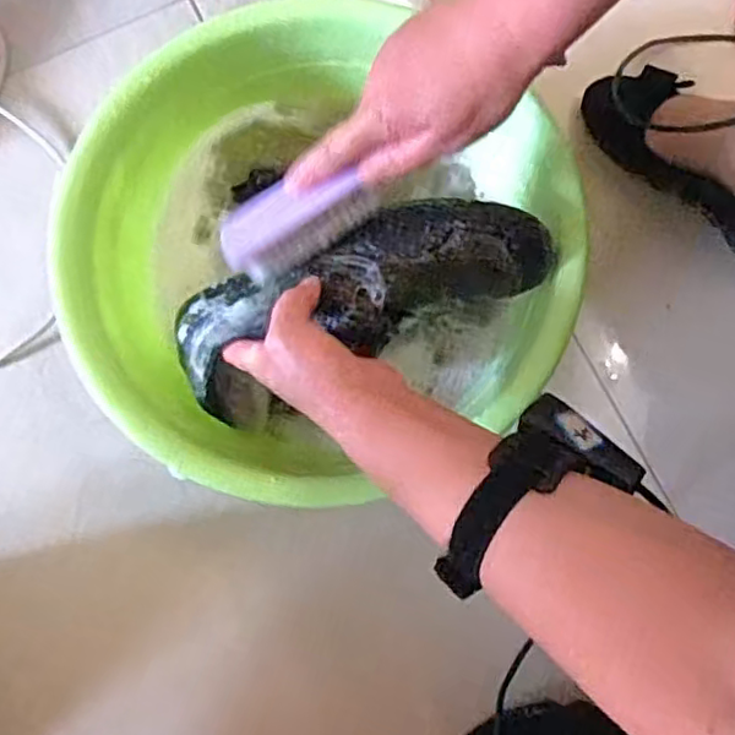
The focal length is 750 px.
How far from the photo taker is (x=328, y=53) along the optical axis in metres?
0.555

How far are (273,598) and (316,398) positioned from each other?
0.332 metres

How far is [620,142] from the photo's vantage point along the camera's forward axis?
0.612m

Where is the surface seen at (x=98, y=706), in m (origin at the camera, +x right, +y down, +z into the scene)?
(-0.203, 0.256, 0.595)

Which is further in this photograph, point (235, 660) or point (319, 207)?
point (235, 660)

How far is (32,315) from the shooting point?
656 mm

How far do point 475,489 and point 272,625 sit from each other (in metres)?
0.383

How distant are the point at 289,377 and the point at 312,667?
35.0cm

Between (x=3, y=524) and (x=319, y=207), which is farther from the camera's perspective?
(x=3, y=524)

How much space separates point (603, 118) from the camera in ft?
2.029

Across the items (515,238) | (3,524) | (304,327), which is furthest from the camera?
(3,524)

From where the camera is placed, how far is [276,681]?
0.644 meters

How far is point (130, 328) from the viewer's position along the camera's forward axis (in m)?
0.530

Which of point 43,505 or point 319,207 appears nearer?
point 319,207

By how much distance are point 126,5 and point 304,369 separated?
48.2 cm

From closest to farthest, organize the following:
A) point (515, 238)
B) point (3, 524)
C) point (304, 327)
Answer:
1. point (304, 327)
2. point (515, 238)
3. point (3, 524)

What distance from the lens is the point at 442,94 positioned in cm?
37.6

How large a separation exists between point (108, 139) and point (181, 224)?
93mm

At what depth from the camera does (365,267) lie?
1.483 feet

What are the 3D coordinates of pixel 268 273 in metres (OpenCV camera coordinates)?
(-0.060, -0.059, 0.462)

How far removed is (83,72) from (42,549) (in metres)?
0.421

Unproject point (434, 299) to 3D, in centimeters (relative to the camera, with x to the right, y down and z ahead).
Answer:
(4.6, -4.6, 49.6)

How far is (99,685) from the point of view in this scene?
1.988 feet
